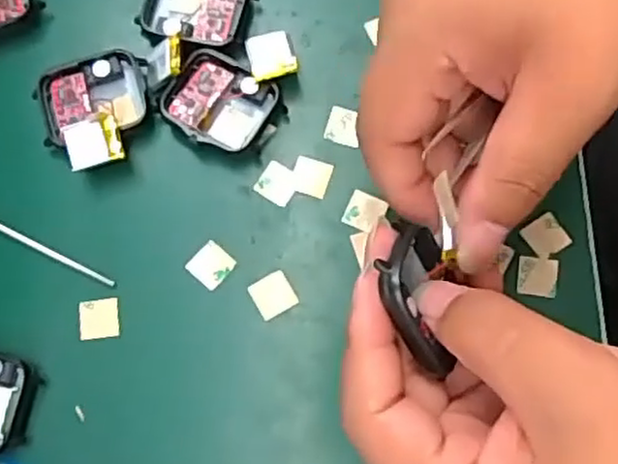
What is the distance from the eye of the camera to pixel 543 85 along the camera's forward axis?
0.204 metres

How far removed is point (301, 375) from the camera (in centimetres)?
27.4

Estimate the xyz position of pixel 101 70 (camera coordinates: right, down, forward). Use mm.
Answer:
(-87, -68, 300)

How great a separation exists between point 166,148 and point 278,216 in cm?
5.5

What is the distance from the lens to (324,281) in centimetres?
28.1

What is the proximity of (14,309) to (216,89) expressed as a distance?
0.120 meters

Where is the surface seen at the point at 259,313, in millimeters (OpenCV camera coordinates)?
(-20, 32, 278)

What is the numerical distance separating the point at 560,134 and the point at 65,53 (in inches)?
8.48

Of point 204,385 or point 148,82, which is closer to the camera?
point 204,385

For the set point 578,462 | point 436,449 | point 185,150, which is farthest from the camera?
point 185,150

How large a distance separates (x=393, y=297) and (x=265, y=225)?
90mm

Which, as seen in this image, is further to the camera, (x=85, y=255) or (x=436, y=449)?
(x=85, y=255)

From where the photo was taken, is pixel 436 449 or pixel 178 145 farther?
pixel 178 145

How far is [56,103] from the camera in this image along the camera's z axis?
298 mm

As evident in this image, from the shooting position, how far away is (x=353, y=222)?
0.287 meters

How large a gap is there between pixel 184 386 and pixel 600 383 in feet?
0.516

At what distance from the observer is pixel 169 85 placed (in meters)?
0.296

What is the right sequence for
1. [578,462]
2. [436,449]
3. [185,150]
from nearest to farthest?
1. [578,462]
2. [436,449]
3. [185,150]

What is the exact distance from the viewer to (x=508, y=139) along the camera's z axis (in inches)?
8.33

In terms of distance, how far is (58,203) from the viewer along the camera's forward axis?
0.292 metres

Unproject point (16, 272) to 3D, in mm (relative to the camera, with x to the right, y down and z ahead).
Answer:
(-117, 16, 285)

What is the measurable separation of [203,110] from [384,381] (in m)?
0.144

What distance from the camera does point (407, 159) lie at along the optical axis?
22.8 cm
